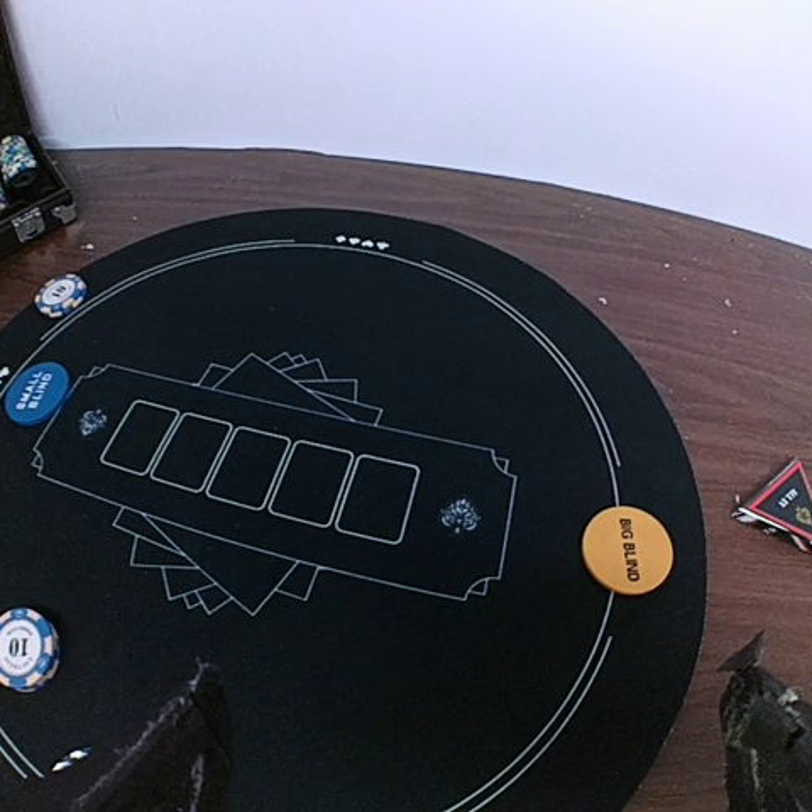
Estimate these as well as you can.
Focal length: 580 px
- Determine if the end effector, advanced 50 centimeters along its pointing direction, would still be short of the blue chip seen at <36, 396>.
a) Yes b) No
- b) No
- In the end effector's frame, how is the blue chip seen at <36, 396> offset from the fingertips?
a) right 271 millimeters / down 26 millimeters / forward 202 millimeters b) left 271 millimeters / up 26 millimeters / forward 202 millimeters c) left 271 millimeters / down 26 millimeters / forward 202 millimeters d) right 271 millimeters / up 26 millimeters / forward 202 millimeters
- c) left 271 millimeters / down 26 millimeters / forward 202 millimeters
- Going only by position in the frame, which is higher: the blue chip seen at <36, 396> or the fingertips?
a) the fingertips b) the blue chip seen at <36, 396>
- b) the blue chip seen at <36, 396>
